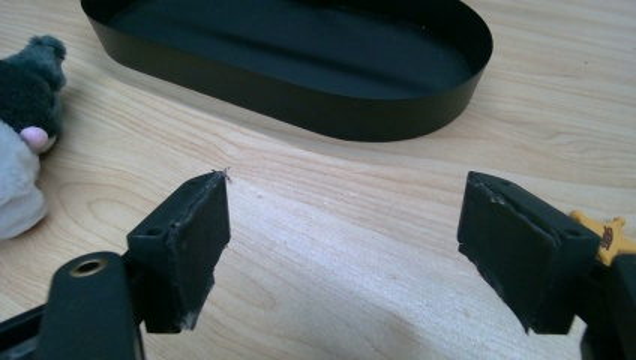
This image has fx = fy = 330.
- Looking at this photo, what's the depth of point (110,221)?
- roughly 14.9 cm
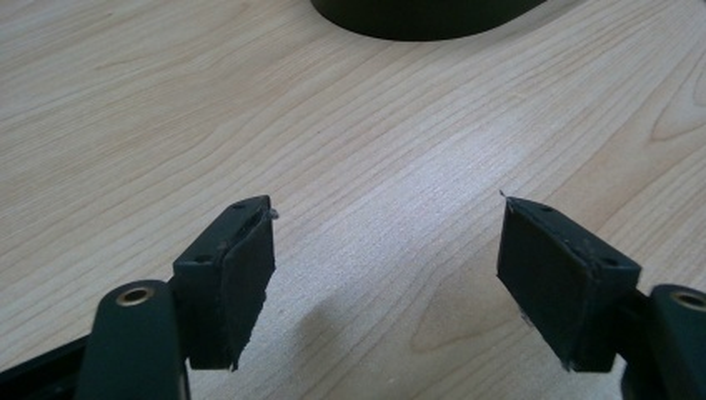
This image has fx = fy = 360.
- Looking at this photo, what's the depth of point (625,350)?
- roughly 6.7 cm
